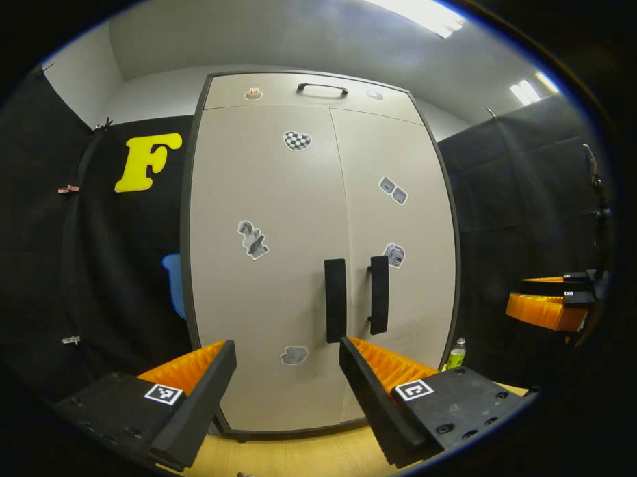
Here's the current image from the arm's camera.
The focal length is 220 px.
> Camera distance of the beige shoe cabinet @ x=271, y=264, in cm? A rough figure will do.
31 centimeters
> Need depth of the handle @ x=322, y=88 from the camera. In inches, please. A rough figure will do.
16 inches
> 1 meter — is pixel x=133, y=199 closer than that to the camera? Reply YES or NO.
YES
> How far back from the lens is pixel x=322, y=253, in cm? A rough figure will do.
33 centimeters
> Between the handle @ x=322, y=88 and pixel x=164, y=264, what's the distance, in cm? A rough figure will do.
80 centimeters
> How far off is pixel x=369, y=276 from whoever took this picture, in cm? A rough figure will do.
34 centimeters
